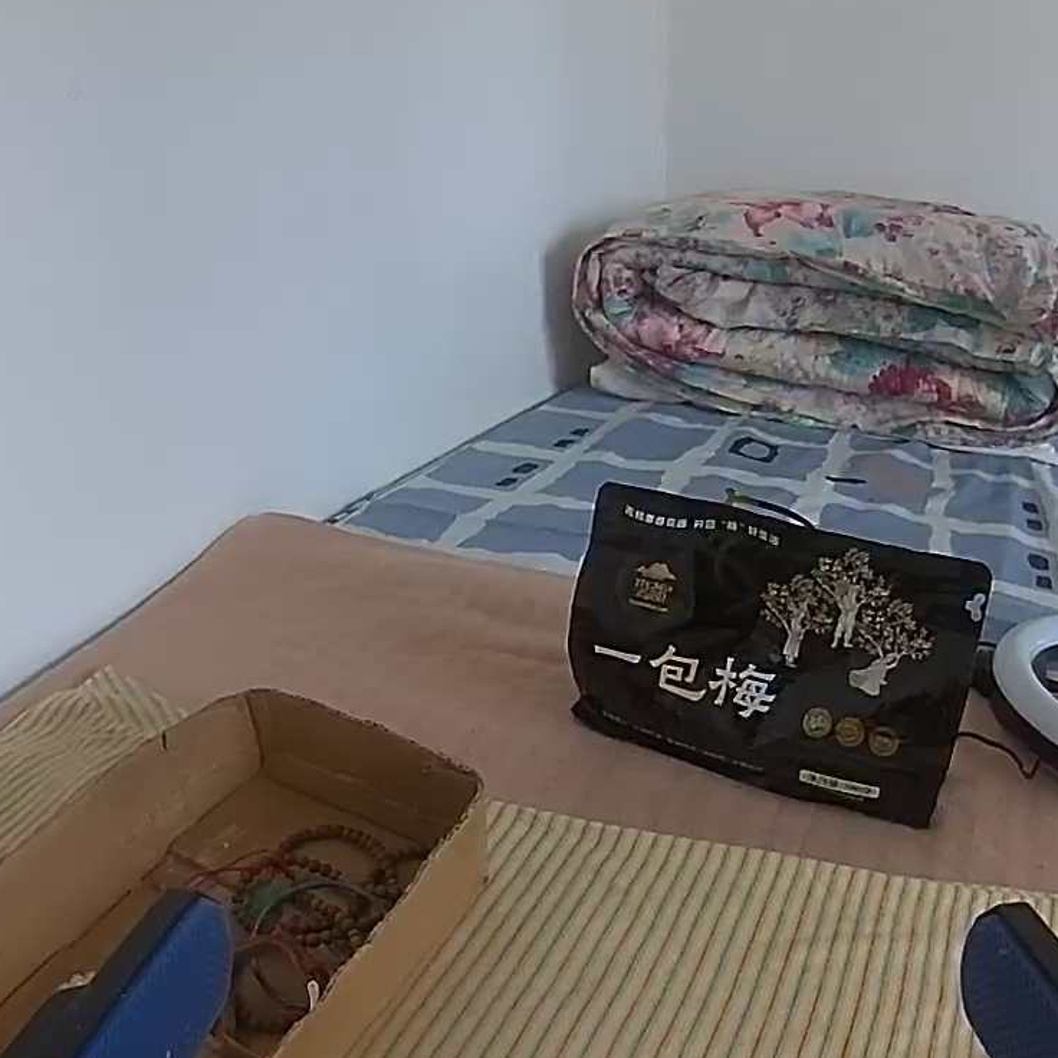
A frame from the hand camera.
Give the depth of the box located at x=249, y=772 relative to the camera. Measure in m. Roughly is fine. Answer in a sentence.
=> Its depth is about 0.48 meters.
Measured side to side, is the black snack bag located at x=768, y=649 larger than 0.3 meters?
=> No.
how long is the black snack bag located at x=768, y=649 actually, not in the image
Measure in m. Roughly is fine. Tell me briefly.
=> Roughly 0.23 meters.
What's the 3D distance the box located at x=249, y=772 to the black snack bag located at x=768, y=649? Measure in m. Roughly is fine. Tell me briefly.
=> About 0.31 meters, straight-line.
